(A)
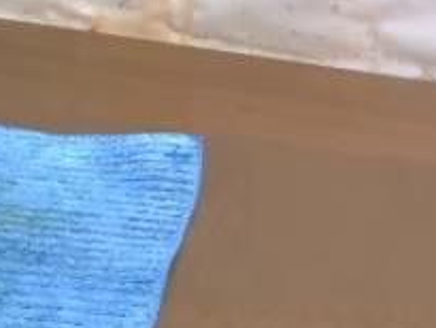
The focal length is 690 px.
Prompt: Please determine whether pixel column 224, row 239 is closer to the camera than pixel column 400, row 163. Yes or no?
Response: Yes

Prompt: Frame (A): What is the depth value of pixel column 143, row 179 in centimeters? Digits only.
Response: 43.1

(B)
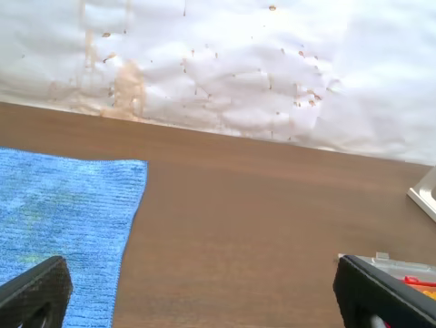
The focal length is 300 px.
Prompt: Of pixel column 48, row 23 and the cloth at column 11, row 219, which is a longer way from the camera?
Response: pixel column 48, row 23

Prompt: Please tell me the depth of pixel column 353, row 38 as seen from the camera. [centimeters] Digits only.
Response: 56.6

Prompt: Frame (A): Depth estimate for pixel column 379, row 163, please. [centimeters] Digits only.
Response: 47.7

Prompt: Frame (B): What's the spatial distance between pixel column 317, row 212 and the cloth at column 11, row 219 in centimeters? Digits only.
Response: 40.2

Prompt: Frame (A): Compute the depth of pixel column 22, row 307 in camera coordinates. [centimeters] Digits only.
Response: 33.9

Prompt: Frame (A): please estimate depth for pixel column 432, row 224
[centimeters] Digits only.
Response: 42.2

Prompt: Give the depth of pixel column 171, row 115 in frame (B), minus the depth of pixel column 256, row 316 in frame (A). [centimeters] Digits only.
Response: 26.1

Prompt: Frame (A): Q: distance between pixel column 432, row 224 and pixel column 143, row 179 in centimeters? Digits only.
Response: 18.1

